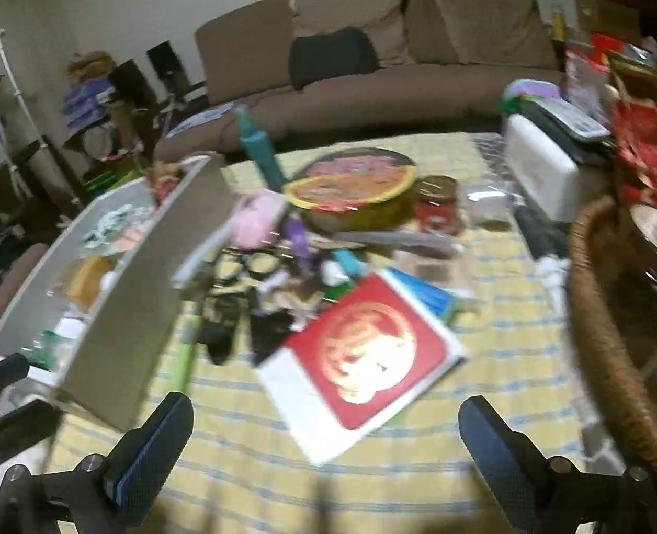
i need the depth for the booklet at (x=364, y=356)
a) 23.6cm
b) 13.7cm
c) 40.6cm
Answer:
a
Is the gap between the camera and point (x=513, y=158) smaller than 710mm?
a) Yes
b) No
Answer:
a
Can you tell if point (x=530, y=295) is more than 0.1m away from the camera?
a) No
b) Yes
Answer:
b
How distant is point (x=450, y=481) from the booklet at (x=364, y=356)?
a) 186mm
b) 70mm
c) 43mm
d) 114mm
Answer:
d
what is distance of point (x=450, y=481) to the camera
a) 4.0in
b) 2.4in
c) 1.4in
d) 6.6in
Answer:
d
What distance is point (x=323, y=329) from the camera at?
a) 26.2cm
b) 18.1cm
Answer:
a
